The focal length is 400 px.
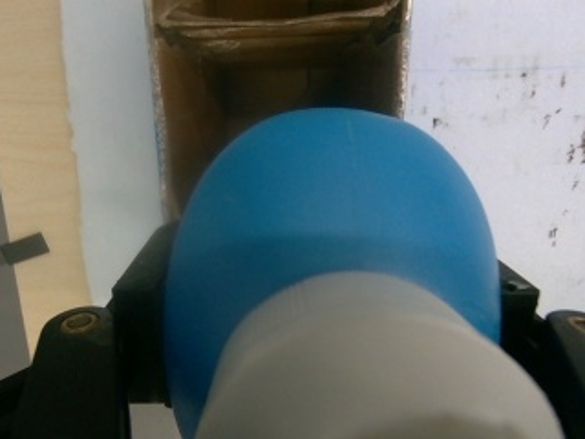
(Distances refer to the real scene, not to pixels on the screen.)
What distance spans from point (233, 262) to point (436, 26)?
0.311 m

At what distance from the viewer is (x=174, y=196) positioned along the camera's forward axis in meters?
0.176

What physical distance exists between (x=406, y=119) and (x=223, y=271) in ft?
0.951

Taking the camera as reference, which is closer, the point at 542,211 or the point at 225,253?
the point at 225,253

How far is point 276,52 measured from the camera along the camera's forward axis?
0.238m

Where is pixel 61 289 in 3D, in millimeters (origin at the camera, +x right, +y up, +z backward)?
(-226, -69, -370)

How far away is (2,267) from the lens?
0.382 meters

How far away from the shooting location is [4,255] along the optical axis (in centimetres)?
36.2

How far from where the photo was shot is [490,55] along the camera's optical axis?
0.324 meters

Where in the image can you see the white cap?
(373,366)

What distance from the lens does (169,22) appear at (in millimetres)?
163

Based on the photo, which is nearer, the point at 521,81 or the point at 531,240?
the point at 521,81

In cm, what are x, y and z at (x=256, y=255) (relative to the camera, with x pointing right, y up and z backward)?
(-0.7, -0.7, -7.8)

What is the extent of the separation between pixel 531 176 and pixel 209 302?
34.9cm

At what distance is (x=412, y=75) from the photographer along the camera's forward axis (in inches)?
12.75

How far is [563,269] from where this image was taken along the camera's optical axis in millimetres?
370

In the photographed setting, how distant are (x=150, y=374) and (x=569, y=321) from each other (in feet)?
0.290

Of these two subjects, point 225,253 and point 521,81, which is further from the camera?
point 521,81
